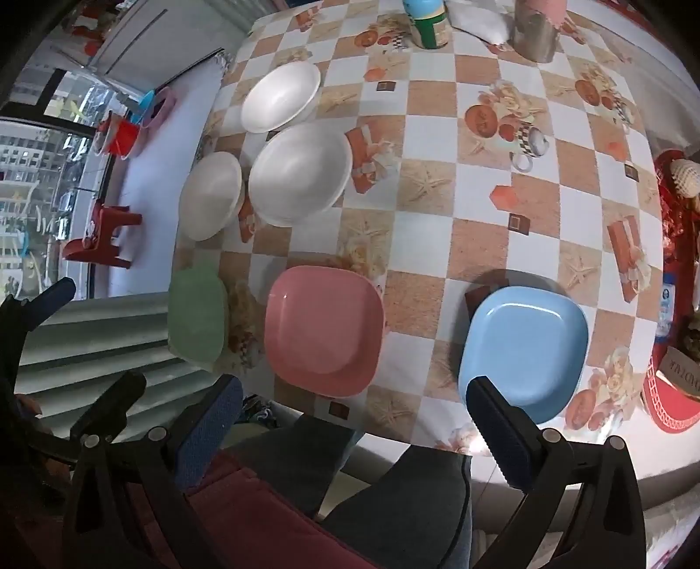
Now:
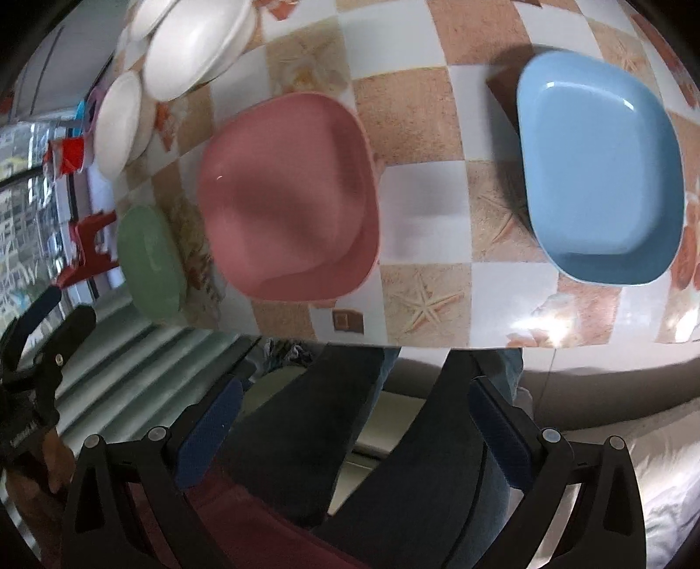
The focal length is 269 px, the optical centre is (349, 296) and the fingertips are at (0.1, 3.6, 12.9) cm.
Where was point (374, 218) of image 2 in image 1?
[375, 360]
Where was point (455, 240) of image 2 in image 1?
[416, 381]
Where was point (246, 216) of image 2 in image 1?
[295, 329]
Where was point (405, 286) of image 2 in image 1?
[380, 399]
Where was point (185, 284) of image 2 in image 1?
[226, 344]
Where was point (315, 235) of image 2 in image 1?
[335, 356]
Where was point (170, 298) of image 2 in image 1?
[209, 350]
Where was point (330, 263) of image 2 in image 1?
[339, 374]
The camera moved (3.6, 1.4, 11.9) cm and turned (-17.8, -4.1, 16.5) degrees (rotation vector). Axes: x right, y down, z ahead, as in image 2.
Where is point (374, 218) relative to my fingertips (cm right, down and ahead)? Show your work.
In image 1: (375, 360)
Lens distortion: too large to triangulate
Estimated depth ≈ 15.1 cm
Right of the camera = (x - centre x) * depth / focal length = (374 - 349) * 15.1 / 269 = 1.4 cm
Down from the camera = (y - centre y) * depth / focal length = (218 - 296) * 15.1 / 269 = -4.4 cm
From the fingertips = (right, down, depth) - fingertips = (1.4, -4.4, 15.1) - (0.1, 3.6, 12.9) = (1.3, -8.0, 2.2) cm
Would the fingertips close on that exact spot? no
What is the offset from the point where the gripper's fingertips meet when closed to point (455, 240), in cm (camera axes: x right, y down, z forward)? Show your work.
In image 1: (416, 381)
Lens distortion: too large to triangulate
Estimated depth ≈ 15.1 cm
Right of the camera ≈ 6.4 cm
Down from the camera ≈ -3.4 cm
From the fingertips = (right, down, depth) - fingertips = (6.4, -3.4, 15.1) - (0.1, 3.6, 12.9) = (6.3, -7.0, 2.2) cm
Would the fingertips close on that exact spot? no
